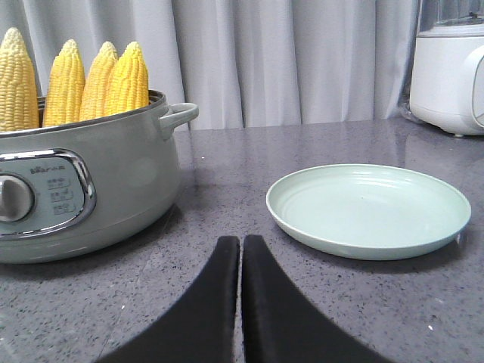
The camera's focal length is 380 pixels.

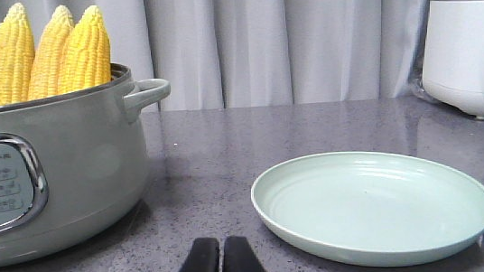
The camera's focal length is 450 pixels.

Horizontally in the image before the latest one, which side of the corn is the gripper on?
right
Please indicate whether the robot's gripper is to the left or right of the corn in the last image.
right
